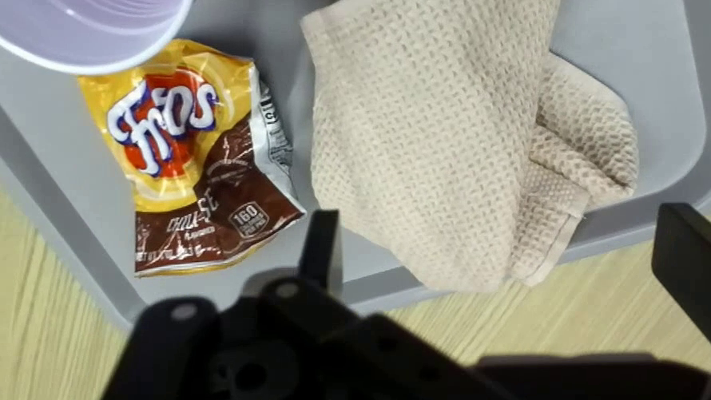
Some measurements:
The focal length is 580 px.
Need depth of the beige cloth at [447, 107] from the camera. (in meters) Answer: The camera is 0.242 meters from the beige cloth at [447, 107].
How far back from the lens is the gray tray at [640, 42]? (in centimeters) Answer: Its depth is about 28.9 centimeters.
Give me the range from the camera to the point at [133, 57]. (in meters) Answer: About 0.201 meters.
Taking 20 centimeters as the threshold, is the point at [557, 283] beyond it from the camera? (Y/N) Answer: Y
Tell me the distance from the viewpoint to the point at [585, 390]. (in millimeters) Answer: Estimated at 86 millimeters.
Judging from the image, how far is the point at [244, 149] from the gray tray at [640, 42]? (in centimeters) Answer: My estimate is 21.9 centimeters.
